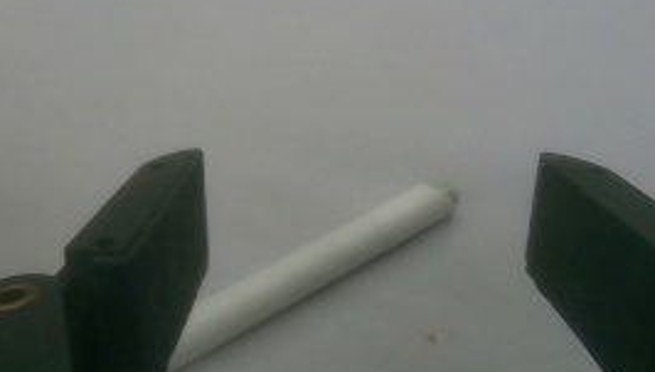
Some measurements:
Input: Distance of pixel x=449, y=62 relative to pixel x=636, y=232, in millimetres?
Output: 153 millimetres.
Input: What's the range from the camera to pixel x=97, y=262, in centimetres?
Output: 6.7 centimetres.
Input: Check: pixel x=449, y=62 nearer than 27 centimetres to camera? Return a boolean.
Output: True
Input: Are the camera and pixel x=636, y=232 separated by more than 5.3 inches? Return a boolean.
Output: False
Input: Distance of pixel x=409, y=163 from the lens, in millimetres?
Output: 186 millimetres.
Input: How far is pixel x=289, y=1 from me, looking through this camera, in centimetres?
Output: 24.8 centimetres.
